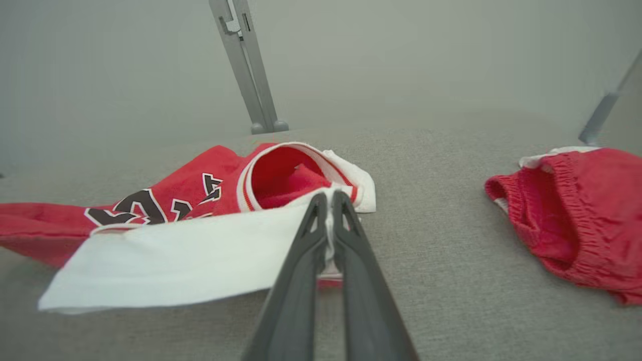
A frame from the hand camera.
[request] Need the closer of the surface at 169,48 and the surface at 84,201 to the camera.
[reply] The surface at 84,201
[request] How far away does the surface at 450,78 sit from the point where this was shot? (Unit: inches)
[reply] ~24.8 inches
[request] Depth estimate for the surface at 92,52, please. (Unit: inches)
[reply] ~22.4 inches
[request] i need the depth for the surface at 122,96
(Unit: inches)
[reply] ~25.3 inches
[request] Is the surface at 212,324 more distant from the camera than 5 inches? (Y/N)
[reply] Y
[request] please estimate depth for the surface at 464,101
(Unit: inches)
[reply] ~26.4 inches
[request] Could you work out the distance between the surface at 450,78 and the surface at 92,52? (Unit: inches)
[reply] ~34.9 inches
